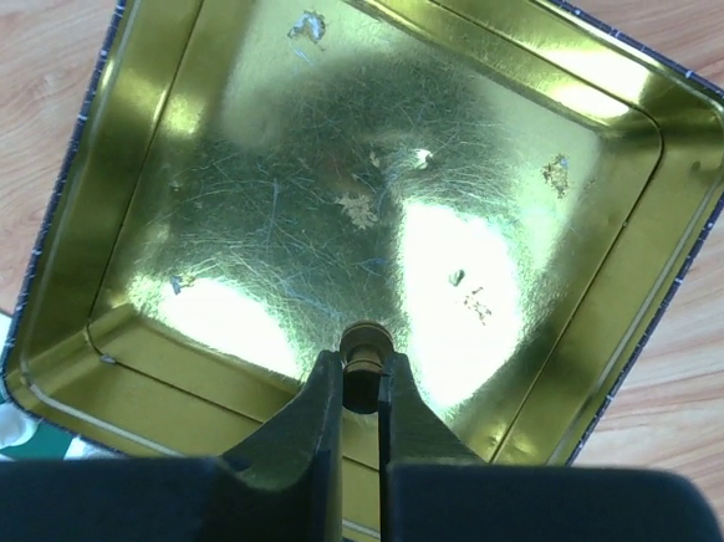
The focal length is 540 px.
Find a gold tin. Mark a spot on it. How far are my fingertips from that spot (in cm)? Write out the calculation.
Where the fingertips would meet: pixel (368, 366), depth ≈ 14.9 cm
Gold tin: pixel (440, 168), depth ≈ 19.7 cm
Ahead = object depth - fingertip depth = 19.7 - 14.9 = 4.8 cm
Right of the fingertips ≈ 2.5 cm
Down from the fingertips ≈ -6.6 cm
Distance = √(ahead² + right² + down²) = √(4.8² + 2.5² + (-6.6)²) = 8.5 cm
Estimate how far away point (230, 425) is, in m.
0.19
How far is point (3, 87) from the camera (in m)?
0.19
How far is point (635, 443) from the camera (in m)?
0.23
